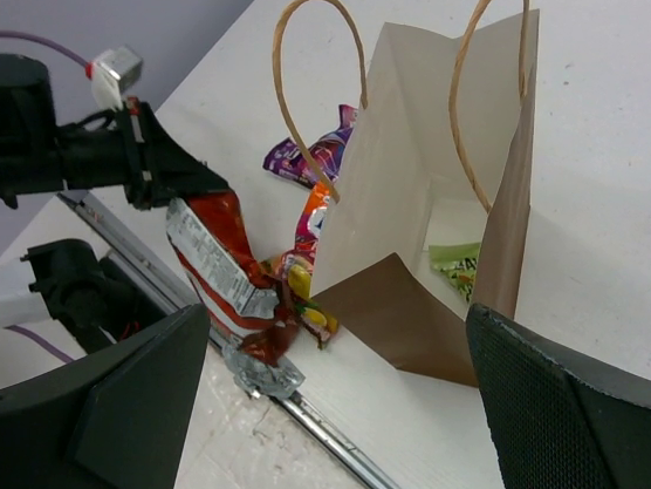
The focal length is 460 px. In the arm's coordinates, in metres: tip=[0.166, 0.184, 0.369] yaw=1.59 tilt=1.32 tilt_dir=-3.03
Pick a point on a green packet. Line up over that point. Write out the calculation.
Green packet: at (460, 266)
Where the gripper would land: (456, 407)
Gap right in the picture ≈ 0.021 m
Gap up in the picture ≈ 0.142 m
Picture right, in the arm's axes = (cos(yaw), sin(yaw)) = (cos(1.59), sin(1.59)) = (-0.019, 1.000)
Picture up, in the arm's axes = (-sin(yaw), cos(yaw)) = (-1.000, -0.019)
Move = gap right × picture right + gap up × picture up = 0.021 × (-0.019, 1.000) + 0.142 × (-1.000, -0.019) = (-0.142, 0.018) m
Target = tip + move = (0.166, 0.184) + (-0.142, 0.018) = (0.024, 0.202) m
Distance to move = √((-0.142)² + 0.018²) = 0.143 m
Lined up to begin with (within 0.02 m)? 0.143 ≥ 0.02, so no
